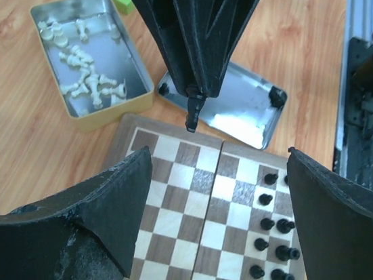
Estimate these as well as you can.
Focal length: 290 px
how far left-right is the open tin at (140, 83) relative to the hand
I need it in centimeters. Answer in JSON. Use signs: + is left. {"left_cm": 12.4}
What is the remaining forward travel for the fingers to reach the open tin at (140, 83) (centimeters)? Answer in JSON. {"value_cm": 24.8}
